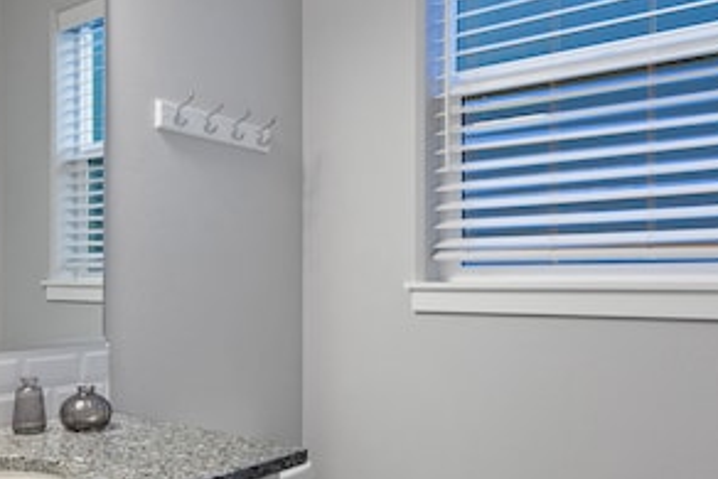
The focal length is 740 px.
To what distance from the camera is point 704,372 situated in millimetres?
1736

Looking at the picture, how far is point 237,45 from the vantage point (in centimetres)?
205

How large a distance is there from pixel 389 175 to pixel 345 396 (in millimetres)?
662

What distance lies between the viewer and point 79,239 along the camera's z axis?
5.18 feet

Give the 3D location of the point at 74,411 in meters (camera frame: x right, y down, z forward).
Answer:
(-0.58, 0.35, 1.41)

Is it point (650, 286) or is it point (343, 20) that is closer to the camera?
point (650, 286)

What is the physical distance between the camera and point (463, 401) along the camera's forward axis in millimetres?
1995

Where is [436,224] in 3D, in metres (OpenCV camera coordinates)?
(0.20, -0.03, 2.12)

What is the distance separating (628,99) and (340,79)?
778 mm

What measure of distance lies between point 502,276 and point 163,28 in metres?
1.08

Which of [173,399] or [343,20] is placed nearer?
[173,399]

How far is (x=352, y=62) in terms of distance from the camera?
7.29 feet

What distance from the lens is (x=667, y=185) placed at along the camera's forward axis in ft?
6.07

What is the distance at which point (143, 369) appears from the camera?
5.68 feet

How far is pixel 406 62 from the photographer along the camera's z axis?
2.12m

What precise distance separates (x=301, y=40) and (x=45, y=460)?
1.55 metres

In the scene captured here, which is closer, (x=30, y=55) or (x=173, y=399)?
(x=30, y=55)

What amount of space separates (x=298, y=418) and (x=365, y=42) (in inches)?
44.8

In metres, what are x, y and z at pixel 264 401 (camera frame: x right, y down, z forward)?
(-0.28, 0.48, 2.10)

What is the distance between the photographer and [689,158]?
1.84 metres

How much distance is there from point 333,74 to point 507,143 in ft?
1.85

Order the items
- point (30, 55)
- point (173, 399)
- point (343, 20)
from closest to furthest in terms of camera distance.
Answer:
point (30, 55), point (173, 399), point (343, 20)

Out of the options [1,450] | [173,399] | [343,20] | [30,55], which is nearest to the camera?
[1,450]
